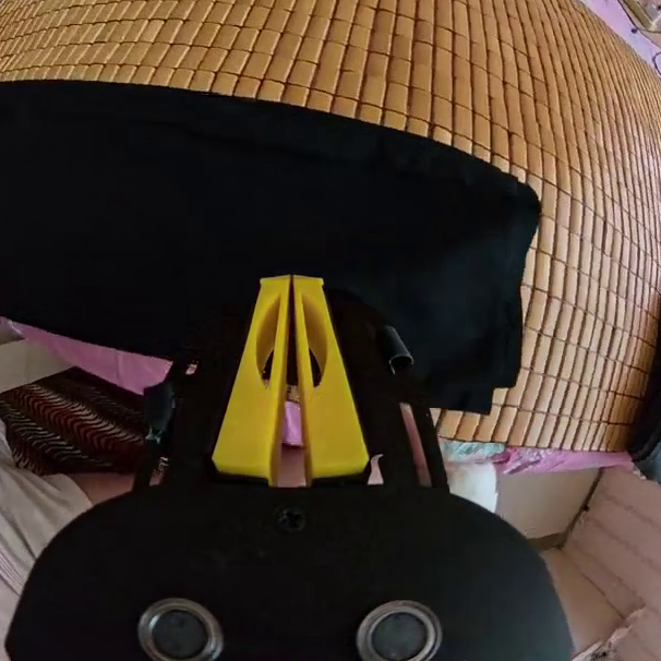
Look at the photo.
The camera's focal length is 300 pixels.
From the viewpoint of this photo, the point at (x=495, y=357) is 30 centimetres away.
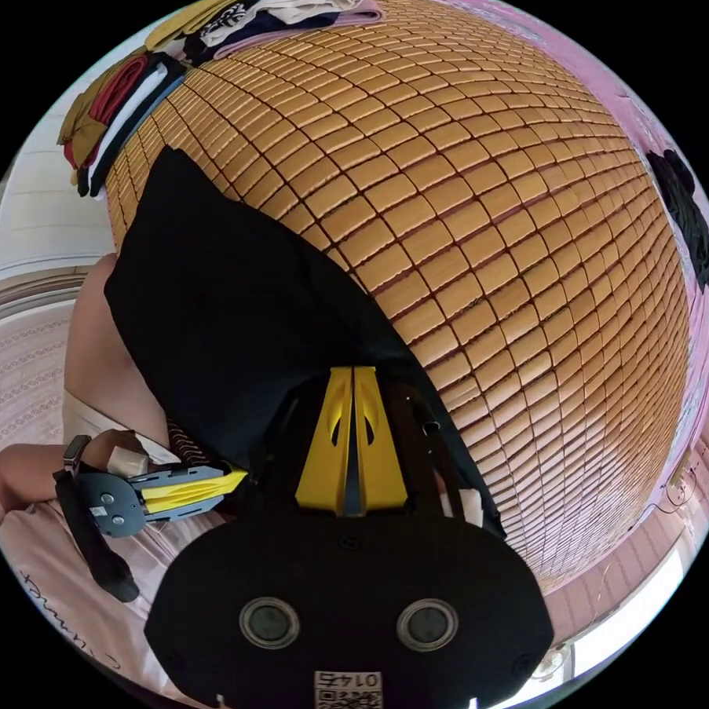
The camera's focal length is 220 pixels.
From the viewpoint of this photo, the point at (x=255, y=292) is 16 centimetres away.
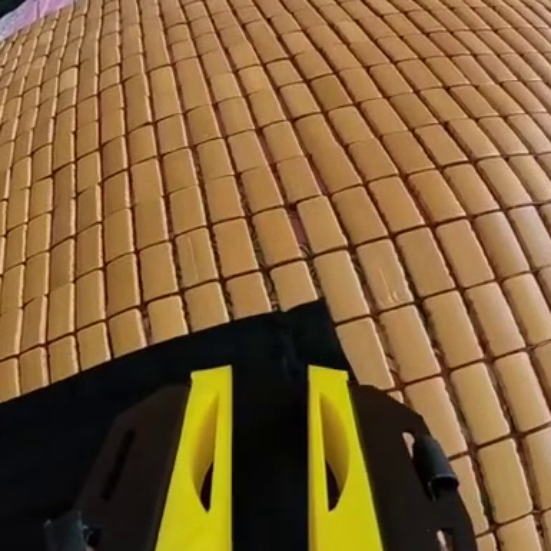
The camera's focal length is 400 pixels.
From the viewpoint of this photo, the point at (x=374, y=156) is 28 centimetres away.
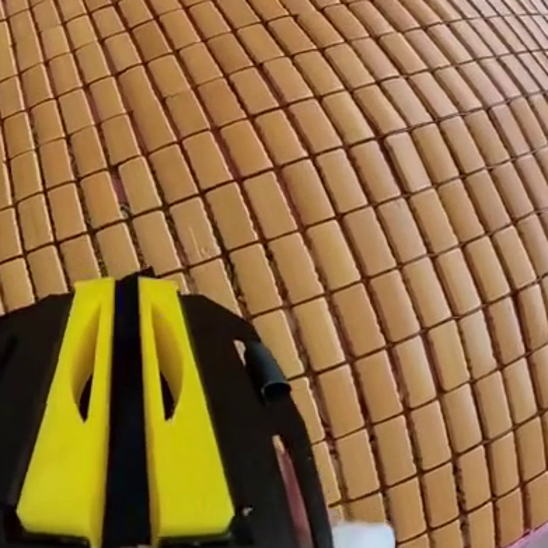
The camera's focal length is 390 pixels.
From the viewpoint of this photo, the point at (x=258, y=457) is 7 centimetres away.
